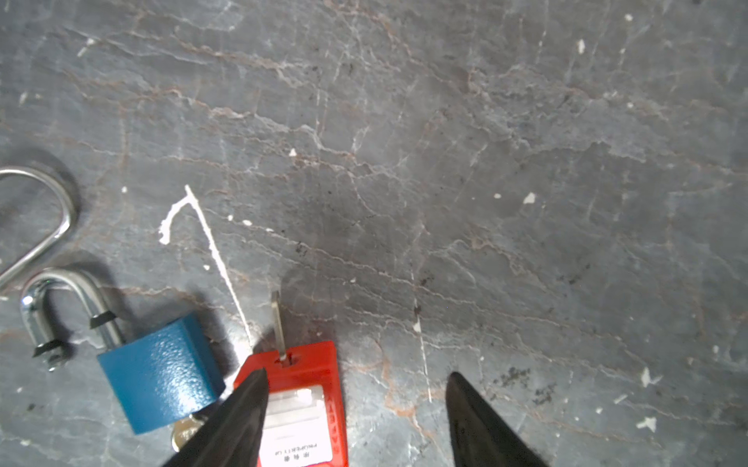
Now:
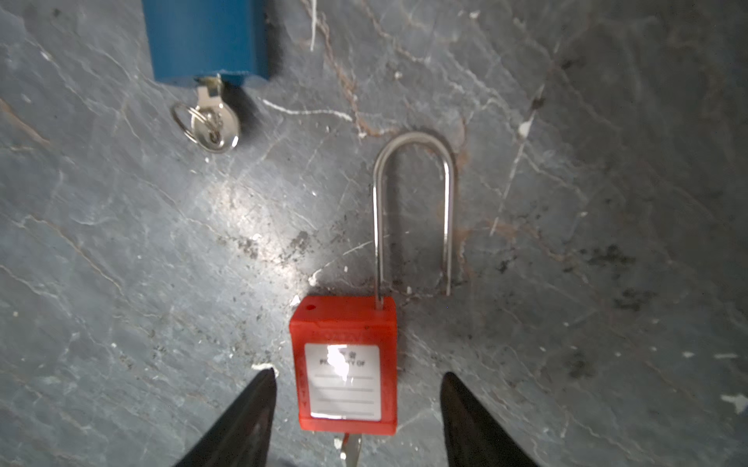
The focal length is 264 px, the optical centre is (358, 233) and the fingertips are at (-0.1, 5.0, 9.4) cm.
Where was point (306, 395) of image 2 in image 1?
out of view
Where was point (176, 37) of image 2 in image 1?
[147, 405]
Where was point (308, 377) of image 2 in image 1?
out of view
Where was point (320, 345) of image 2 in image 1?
out of view
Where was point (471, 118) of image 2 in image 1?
[380, 337]
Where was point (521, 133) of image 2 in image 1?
[416, 331]
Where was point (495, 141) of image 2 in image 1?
[403, 343]
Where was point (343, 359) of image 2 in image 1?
out of view
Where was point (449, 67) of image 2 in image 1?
[351, 314]
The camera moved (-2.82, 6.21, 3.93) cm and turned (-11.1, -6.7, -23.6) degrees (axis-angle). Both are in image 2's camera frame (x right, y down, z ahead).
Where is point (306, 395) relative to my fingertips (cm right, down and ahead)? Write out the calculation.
Same point in image 1: out of view, so can't triangulate
Estimated depth: about 10.0 cm
Right of the camera: about -2.0 cm
Down from the camera: about 5.8 cm
Offset = (right, down, depth) - fingertips = (-2.0, 5.8, 10.0) - (-0.1, 5.0, 9.4) = (-1.9, 0.8, 0.6) cm
Between the fingers? yes
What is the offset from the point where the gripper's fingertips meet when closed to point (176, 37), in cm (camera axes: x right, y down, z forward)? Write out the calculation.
Same point in image 1: (147, 405)
Lens distortion: small, but non-square pixels can throw off triangulation
Estimated depth: about 8.0 cm
Right of the camera: about -5.5 cm
Down from the camera: about -5.6 cm
Offset = (right, down, depth) - fingertips = (-5.5, -5.6, 8.0) - (-0.1, 5.0, 9.4) = (-5.4, -10.6, -1.4) cm
Between the fingers? no
